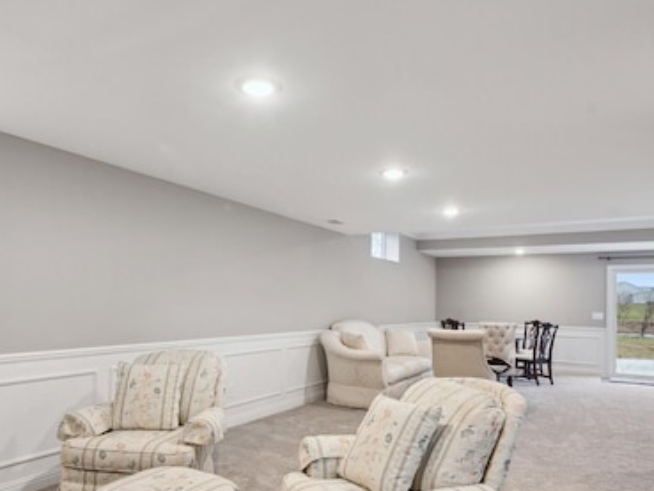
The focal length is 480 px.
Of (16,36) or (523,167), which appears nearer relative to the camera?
(16,36)

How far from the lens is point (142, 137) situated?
3199 mm

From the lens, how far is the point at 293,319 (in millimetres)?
5959

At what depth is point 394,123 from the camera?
301 cm

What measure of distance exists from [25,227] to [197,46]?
1997mm

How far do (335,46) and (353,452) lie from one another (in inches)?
70.9

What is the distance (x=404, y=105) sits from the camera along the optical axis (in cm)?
274

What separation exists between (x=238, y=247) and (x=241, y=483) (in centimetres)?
251

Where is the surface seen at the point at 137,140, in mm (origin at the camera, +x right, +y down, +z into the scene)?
(-1284, -694, 3266)

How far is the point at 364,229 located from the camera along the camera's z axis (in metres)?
6.91

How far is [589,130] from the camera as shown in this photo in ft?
10.3

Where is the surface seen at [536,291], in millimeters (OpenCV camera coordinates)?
(3994, 922, 9446)

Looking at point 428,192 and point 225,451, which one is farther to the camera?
point 428,192

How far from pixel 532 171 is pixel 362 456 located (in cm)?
294

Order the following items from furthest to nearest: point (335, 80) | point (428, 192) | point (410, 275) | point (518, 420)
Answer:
point (410, 275)
point (428, 192)
point (335, 80)
point (518, 420)

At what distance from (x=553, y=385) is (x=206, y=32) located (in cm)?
758

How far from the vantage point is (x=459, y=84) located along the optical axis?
8.16ft

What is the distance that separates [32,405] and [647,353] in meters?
9.20

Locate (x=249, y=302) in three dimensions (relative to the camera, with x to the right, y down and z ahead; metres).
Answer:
(-0.86, 0.64, 5.23)

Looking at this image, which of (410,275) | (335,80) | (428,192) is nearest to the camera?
(335,80)

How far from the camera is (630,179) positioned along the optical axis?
437 cm

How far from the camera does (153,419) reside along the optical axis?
298 cm

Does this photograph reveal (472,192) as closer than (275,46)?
No
